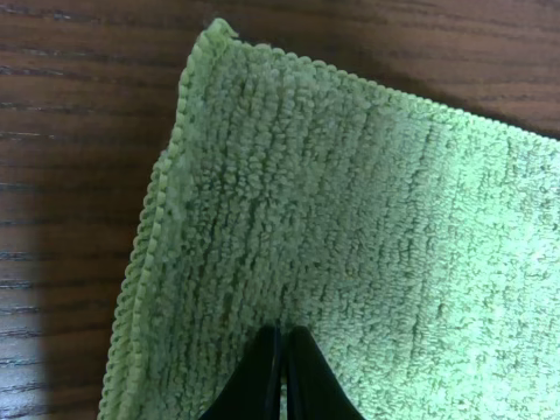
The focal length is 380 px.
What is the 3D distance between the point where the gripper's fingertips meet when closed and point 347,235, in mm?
33

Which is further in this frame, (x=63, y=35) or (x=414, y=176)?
(x=414, y=176)

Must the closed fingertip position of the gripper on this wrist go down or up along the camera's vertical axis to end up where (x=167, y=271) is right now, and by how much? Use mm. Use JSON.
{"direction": "up", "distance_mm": 20}

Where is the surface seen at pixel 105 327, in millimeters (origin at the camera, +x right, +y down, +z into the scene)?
(-39, 26, 85)

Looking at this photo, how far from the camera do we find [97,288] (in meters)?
0.08

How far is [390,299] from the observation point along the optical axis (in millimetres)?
101

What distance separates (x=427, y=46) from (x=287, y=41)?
0.04 metres

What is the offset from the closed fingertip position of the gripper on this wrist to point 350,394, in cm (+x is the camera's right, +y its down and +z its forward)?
(1.9, 1.5, 0.4)

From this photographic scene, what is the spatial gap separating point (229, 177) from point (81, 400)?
60mm

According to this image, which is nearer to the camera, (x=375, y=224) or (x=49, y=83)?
(x=49, y=83)

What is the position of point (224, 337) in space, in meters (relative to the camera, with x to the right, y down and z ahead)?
(-0.013, 0.030, 0.089)

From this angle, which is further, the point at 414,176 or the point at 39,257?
the point at 414,176

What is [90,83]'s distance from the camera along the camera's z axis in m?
0.08

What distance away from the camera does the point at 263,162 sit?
0.292 feet

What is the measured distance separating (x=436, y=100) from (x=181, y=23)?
71 millimetres

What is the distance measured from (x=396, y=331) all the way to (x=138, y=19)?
0.10 m

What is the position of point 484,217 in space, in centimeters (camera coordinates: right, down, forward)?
(5.8, 0.2, 10.8)

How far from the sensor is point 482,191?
10.7 cm

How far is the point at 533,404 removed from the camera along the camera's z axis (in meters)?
0.12

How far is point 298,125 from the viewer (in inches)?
3.56

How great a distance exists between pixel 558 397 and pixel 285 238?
0.11 meters

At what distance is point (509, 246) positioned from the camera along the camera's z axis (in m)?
0.11

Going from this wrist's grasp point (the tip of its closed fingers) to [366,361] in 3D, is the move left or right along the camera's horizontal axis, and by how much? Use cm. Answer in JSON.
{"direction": "right", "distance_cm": 2.4}

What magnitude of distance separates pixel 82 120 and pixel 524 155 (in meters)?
0.12

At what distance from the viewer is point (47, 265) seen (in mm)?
80
